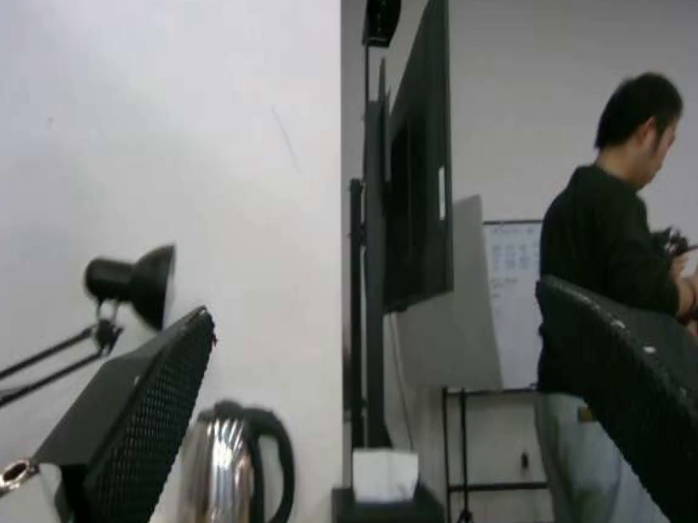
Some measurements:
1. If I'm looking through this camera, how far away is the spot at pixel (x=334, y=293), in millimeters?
About 837mm from the camera.
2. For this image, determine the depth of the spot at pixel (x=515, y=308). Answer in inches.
Depth: 110.5in.
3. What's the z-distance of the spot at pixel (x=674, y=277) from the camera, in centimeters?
About 110.2cm from the camera.
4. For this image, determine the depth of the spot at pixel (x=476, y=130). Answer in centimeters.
329.2cm.
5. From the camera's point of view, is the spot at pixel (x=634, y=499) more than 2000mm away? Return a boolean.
false
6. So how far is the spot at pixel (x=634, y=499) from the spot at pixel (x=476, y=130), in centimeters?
About 258.9cm.
